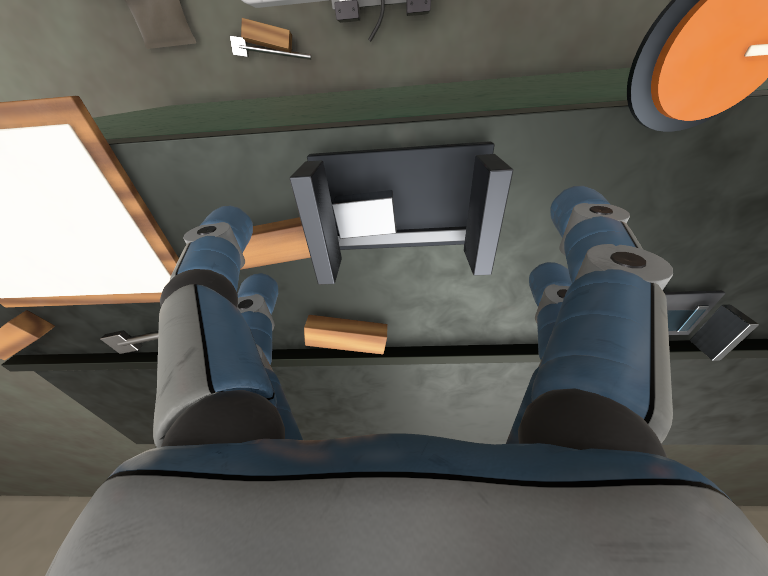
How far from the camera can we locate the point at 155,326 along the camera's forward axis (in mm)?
553

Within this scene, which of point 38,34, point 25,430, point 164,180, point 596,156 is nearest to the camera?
point 596,156

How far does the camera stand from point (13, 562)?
3.721m

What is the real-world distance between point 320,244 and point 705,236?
543mm

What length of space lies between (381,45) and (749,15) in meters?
0.956

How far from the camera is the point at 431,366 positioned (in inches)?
23.91

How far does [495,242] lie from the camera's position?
0.984ft

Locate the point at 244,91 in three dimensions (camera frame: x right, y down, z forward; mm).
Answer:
(-514, -723, 1020)

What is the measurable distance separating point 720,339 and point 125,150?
2.968 ft

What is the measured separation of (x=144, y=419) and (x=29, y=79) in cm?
131.4

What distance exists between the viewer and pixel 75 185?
36.4 centimetres

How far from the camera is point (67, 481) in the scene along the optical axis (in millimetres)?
3846

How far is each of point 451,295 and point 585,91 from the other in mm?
393

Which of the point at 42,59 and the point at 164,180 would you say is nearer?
the point at 164,180

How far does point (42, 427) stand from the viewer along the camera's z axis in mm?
2812

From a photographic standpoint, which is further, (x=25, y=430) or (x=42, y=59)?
(x=25, y=430)

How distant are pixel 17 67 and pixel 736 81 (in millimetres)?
1905

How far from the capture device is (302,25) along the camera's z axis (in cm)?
90.5

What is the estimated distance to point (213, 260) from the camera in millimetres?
87

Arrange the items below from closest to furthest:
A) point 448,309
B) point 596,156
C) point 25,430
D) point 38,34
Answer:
1. point 596,156
2. point 448,309
3. point 38,34
4. point 25,430

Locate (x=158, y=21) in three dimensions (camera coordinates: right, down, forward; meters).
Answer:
(-0.723, -0.854, 0.887)

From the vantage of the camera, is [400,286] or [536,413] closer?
[536,413]

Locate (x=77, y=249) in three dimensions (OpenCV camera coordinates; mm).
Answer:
(-471, -59, 426)
